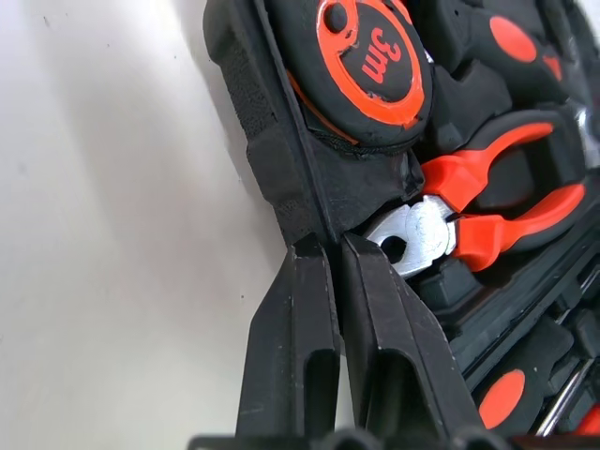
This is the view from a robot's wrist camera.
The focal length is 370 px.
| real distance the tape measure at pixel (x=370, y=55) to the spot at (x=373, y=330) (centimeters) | 8 |
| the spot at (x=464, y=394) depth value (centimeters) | 6 |
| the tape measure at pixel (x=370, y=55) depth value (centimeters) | 11 |
